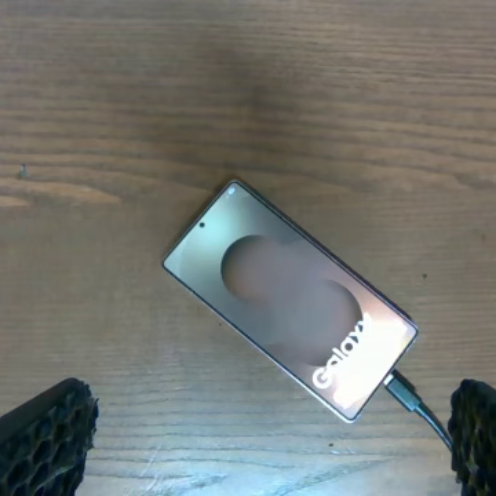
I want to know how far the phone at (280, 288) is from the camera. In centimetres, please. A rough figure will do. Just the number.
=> 29
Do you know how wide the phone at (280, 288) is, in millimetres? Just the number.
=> 77
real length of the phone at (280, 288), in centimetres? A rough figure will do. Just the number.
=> 16
